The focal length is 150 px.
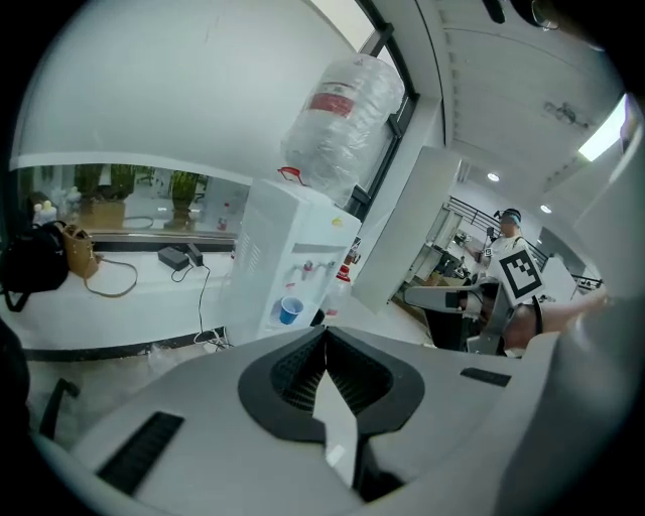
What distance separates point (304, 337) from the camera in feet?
0.303

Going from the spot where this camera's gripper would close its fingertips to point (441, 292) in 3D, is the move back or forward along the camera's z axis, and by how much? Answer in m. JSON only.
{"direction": "forward", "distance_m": 0.059}

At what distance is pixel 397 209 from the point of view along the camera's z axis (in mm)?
1460

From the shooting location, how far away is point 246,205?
1.545ft

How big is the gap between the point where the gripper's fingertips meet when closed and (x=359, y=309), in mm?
1614

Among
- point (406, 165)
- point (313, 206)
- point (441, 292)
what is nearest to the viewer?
point (441, 292)

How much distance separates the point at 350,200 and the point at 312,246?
1370 millimetres

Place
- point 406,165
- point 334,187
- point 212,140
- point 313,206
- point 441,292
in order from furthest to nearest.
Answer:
1. point 406,165
2. point 212,140
3. point 334,187
4. point 313,206
5. point 441,292

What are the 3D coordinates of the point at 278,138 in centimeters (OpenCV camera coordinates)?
(-26.0, -68.3, 72.7)

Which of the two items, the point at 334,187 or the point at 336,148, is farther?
the point at 334,187

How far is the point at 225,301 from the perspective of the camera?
62.9 cm

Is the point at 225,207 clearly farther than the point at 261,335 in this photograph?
Yes

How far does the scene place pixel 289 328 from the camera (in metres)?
0.540

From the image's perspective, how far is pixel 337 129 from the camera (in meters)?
0.318

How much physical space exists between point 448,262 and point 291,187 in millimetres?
3100

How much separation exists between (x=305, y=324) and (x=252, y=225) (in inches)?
18.85

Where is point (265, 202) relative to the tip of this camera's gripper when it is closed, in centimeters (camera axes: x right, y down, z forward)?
(-16.6, -20.3, 27.5)

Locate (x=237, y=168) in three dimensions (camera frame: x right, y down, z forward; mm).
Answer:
(-460, -471, 681)

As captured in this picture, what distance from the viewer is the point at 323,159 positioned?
35.5 cm

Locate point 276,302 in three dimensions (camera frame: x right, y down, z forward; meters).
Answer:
(-0.150, 0.146, 0.460)

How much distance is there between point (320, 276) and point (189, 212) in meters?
0.861

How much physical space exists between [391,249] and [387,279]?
1.072 feet

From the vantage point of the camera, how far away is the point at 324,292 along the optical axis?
2.041ft

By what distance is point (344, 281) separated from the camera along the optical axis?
969 mm

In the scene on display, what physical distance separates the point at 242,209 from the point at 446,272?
10.609 ft

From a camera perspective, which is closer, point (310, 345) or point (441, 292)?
point (310, 345)

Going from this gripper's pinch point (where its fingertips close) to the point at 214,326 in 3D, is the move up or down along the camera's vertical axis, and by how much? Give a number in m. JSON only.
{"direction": "down", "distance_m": 0.300}
